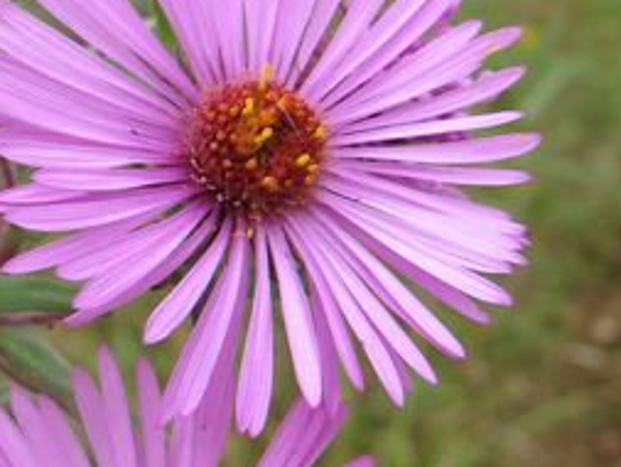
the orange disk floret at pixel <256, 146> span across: 1.0 centimetres
